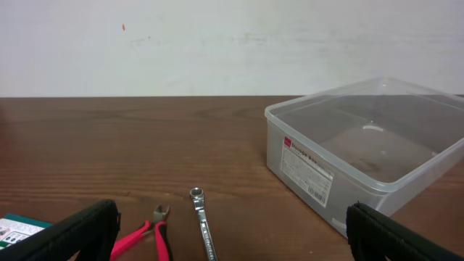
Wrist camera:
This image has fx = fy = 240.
What's the approach distance from the fingertips to the container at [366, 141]? Give it in centimetres.
Looking down the gripper's axis, the fingertips are behind the container by 32.4 centimetres.
